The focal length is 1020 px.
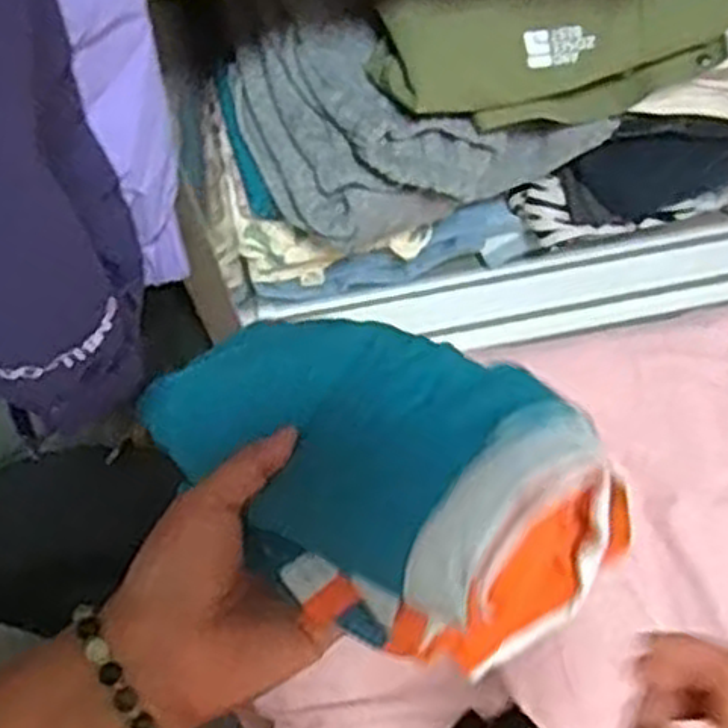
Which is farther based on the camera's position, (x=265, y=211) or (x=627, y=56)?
(x=265, y=211)

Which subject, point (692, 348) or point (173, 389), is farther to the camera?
point (692, 348)

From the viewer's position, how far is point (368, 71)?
27.78 inches

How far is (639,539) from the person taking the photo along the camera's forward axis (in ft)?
2.684

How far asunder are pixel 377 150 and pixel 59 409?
384mm

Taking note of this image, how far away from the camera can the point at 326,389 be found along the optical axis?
18.51 inches

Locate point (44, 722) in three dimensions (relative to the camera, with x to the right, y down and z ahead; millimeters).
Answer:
(-110, 124, 363)

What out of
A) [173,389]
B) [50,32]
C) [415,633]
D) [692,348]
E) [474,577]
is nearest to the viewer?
[50,32]

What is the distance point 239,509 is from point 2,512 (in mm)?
401

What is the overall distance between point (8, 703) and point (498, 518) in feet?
0.608

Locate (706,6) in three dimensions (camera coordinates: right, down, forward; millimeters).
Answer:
(236, -246, 681)

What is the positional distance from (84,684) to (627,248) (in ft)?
2.184

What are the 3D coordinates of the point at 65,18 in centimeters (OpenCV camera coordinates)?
(-8.1, -9.4, 27.4)

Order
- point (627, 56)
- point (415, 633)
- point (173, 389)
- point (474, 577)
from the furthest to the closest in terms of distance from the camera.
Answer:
point (627, 56) → point (173, 389) → point (415, 633) → point (474, 577)

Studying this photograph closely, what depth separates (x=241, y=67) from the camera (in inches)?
29.46

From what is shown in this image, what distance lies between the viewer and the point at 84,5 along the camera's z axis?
0.918 ft

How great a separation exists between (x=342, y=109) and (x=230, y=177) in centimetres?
16.1

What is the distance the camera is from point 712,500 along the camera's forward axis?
2.663 feet

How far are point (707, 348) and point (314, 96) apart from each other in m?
0.406

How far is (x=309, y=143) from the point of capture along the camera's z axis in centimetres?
71.6

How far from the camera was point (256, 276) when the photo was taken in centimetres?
86.1

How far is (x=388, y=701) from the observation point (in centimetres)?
77.8

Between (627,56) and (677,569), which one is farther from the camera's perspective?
(677,569)
